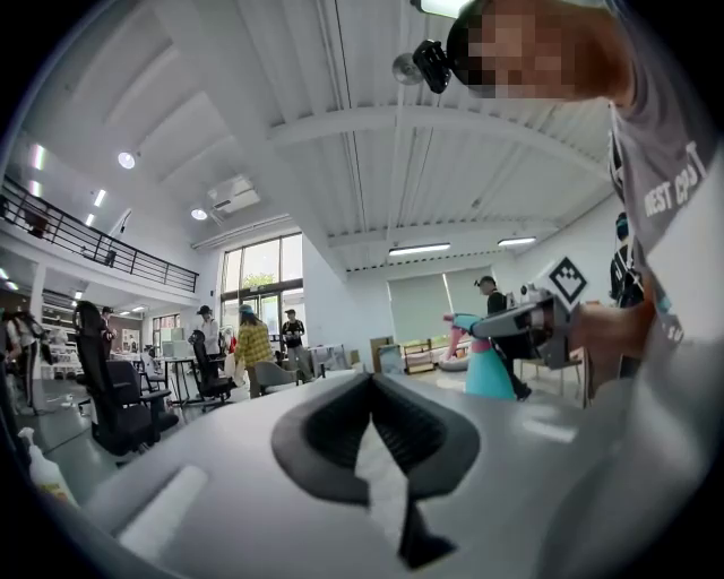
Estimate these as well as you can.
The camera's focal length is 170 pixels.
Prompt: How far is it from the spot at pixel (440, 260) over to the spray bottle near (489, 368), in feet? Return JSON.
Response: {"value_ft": 17.2}

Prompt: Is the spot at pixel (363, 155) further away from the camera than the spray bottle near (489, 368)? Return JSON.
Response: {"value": true}

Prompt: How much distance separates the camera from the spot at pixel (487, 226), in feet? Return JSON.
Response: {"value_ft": 9.3}

